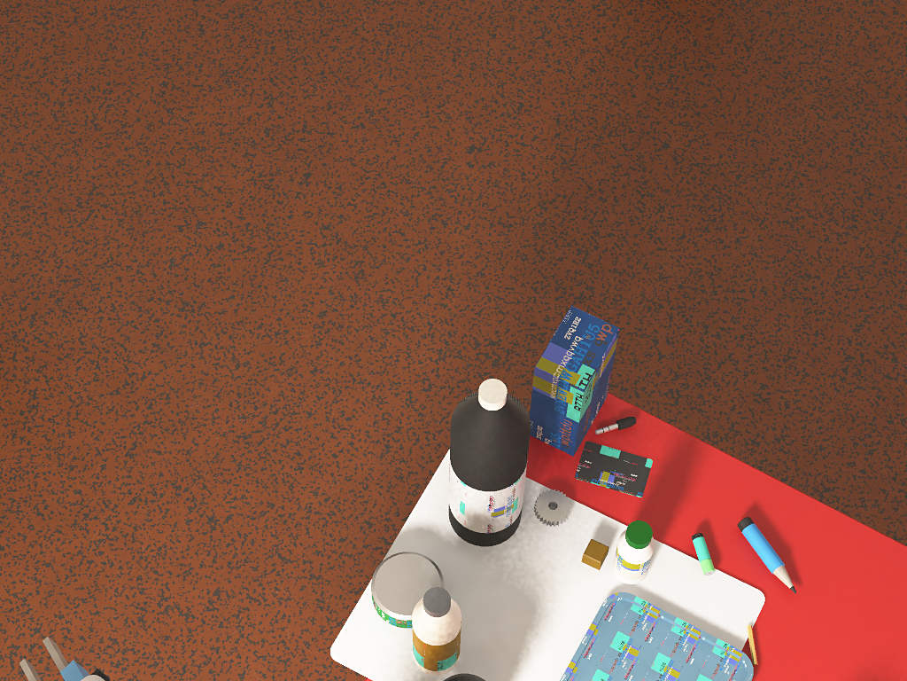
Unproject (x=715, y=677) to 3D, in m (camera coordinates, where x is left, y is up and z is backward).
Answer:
(-0.301, -0.387, -2.037)

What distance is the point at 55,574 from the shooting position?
2826 millimetres

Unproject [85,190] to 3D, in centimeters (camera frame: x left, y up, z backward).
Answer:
(66.4, 27.1, -319.4)

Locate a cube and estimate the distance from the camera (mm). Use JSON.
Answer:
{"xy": [595, 554], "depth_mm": 2089}

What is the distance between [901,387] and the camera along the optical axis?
3.012 metres

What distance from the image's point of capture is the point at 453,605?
1.938m

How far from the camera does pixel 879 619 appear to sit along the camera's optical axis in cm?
208.1

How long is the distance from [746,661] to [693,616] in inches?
3.18

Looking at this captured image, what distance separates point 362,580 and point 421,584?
0.785 metres

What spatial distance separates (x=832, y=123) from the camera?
10.789 ft

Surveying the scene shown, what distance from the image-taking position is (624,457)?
218.1cm

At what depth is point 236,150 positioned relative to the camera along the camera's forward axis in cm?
324.2

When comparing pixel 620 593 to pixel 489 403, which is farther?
pixel 620 593

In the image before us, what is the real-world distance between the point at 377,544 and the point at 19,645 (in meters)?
0.582

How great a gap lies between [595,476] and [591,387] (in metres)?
0.147

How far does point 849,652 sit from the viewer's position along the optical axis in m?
2.060

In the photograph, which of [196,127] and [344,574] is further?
[196,127]

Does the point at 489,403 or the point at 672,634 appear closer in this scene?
the point at 489,403

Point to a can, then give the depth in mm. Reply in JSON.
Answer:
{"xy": [403, 586], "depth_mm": 2054}
